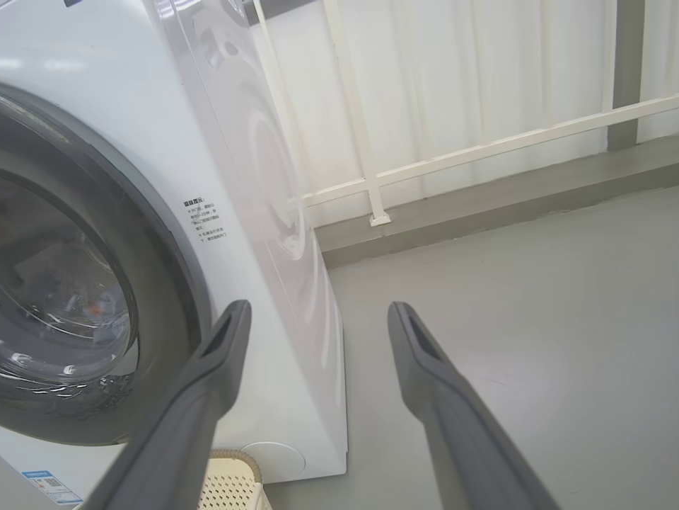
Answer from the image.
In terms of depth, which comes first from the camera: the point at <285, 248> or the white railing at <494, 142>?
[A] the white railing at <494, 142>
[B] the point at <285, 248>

B

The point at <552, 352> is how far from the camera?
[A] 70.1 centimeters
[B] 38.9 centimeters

A

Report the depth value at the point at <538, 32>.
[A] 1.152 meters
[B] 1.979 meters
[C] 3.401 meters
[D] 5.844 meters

A

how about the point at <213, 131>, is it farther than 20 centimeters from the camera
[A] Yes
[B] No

A

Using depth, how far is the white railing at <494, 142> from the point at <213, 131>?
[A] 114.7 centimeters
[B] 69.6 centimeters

A

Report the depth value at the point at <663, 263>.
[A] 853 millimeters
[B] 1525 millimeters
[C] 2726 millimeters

A

